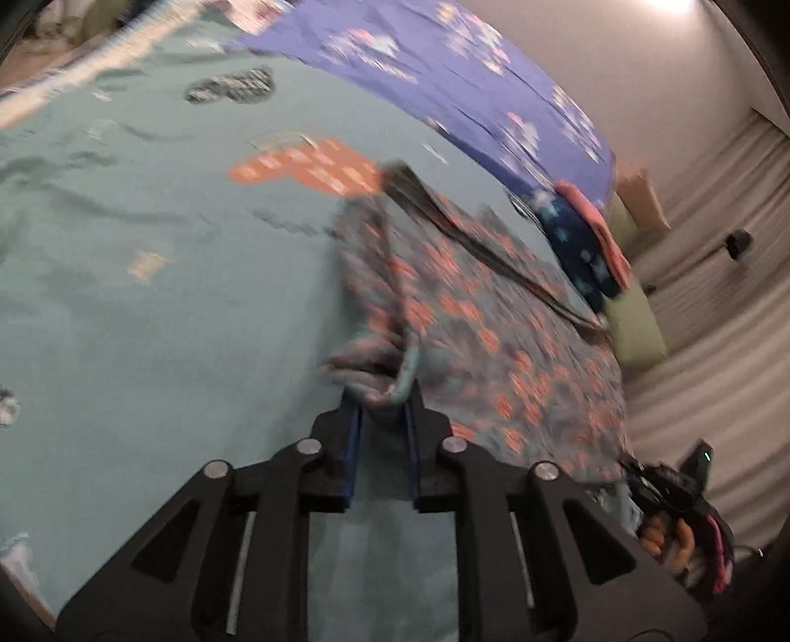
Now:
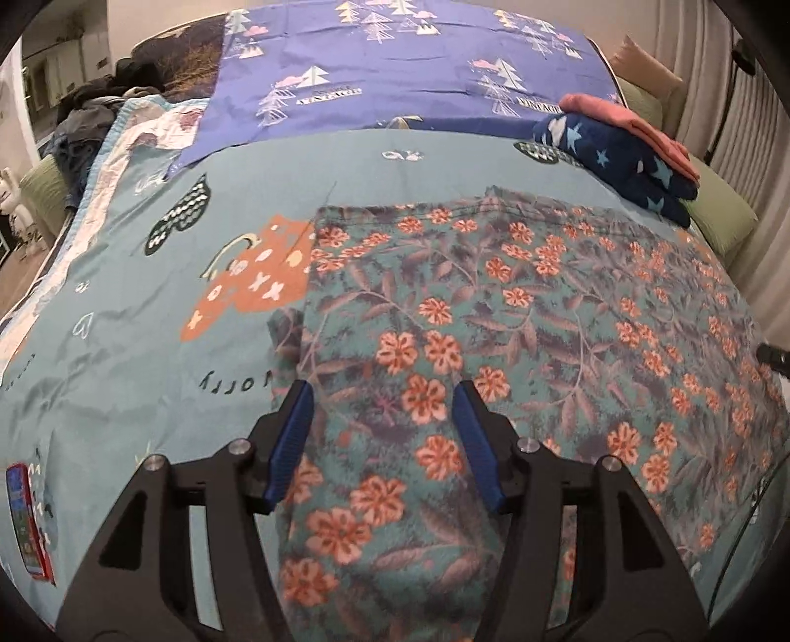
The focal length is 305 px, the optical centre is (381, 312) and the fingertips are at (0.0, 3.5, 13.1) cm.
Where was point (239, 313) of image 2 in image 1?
[298, 183]
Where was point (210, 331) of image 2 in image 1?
[264, 183]
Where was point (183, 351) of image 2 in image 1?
[231, 187]
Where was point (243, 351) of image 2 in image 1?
[304, 209]
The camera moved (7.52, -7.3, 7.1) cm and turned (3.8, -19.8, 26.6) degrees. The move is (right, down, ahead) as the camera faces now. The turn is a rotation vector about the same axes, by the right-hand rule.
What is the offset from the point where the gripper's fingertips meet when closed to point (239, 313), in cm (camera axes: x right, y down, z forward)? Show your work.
Match in image 1: (298, 183)
Lens distortion: small
Without the rotation = (298, 183) rotated by (-3.8, 19.8, -26.6) degrees = (362, 236)
Shift in x = 362 - 239 = 123 px
Pixels from centre = 362 - 381 = -19 px
Depth = (focal length · move right - pixels from centre · move ahead) / shift = (305 · 7.52 - (-19) · 7.1) / 123 = (2293.6 - (-134.9)) / 123 = 2428.5 / 123 = 19.7 cm
Right of the camera ≈ -10.0 cm
Down from the camera ≈ 0.0 cm
Offset = (right, down, depth) - fingertips = (-10.0, 0.0, 19.7) - (0.0, 3.5, 13.1) = (-10.0, -3.5, 6.6) cm
Would the fingertips close on that exact spot? no
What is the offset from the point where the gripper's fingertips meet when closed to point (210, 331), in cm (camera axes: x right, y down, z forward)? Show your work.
Match in image 1: (264, 183)
Lens distortion: significant, but it mostly cancels in the depth
Without the rotation = (264, 183) rotated by (-3.8, 19.8, -26.6) degrees = (337, 252)
Shift in x = 337 - 210 = 127 px
Pixels from centre = 337 - 381 = -44 px
Depth = (focal length · move right - pixels from centre · move ahead) / shift = (305 · 7.52 - (-44) · 7.1) / 127 = (2293.6 - (-312.4)) / 127 = 2606 / 127 = 20.5 cm
Right of the camera ≈ -13.1 cm
Down from the camera ≈ 1.4 cm
Offset = (right, down, depth) - fingertips = (-13.1, 1.4, 20.5) - (0.0, 3.5, 13.1) = (-13.1, -2.1, 7.4) cm
Would the fingertips close on that exact spot? no
